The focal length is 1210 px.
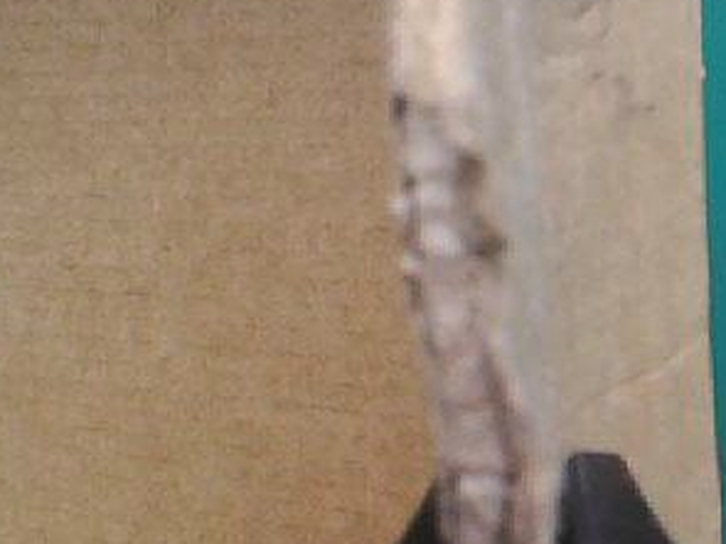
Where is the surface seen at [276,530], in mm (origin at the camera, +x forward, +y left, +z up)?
(209, 14, -43)

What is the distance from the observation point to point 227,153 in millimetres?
203

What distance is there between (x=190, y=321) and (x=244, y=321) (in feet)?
0.038

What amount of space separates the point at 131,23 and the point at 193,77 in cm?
1.5

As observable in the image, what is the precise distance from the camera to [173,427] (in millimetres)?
219

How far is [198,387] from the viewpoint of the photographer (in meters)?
0.214

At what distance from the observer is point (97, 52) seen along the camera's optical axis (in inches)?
8.45

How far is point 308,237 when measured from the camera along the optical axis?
0.197 meters

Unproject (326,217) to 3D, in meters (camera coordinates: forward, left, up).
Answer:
(0.195, 0.006, 0.009)

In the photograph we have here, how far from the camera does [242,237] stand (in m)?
0.205

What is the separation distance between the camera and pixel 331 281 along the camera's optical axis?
196 millimetres

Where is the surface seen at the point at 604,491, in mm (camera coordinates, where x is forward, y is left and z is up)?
(107, -21, -20)

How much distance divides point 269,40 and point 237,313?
0.150ft

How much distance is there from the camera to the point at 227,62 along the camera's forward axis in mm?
200

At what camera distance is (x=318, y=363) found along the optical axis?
0.200 meters
